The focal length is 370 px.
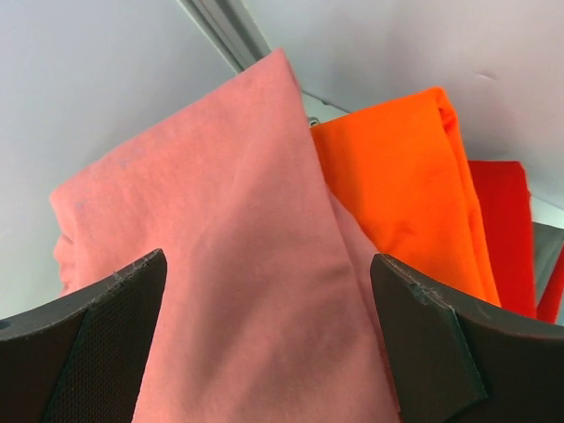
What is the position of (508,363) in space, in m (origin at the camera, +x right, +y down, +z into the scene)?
(0.040, 0.027, 0.064)

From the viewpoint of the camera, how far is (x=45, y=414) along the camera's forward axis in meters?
0.07

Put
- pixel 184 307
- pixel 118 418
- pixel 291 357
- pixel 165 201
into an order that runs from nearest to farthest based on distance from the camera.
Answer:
pixel 118 418 → pixel 291 357 → pixel 184 307 → pixel 165 201

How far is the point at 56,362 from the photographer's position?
0.236 ft

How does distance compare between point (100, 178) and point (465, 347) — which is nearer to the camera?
point (465, 347)

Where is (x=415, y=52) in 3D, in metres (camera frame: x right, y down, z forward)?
(0.077, -0.092, 0.211)

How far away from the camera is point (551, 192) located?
246 millimetres

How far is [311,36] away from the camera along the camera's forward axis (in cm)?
27.5

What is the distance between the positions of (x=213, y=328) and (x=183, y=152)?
93mm

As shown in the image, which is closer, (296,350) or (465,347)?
(465,347)

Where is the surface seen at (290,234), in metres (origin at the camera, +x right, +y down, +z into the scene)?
(0.004, 0.010, 0.165)

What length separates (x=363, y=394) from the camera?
0.451ft

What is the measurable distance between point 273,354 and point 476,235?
0.10 meters

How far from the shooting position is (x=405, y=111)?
175mm

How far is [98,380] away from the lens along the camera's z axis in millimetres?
89

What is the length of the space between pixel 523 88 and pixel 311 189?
0.385ft

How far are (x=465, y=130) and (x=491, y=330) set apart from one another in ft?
0.70

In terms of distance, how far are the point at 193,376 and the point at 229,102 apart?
13.5cm

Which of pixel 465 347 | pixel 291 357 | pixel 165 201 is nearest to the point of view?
pixel 465 347

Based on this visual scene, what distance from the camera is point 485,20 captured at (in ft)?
0.52

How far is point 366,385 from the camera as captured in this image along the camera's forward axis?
13.8cm

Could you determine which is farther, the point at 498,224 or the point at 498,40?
the point at 498,224

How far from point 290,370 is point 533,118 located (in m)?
0.18
